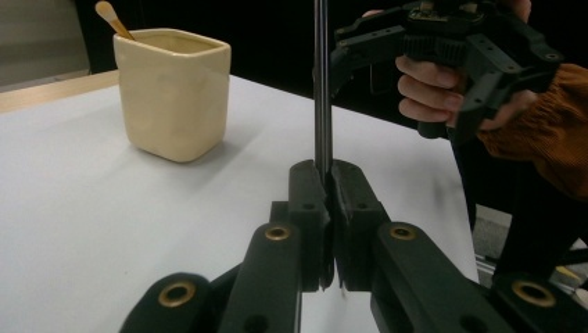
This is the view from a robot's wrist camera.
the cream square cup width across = 3.8 in
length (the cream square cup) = 5.4 in
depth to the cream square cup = 9.5 in
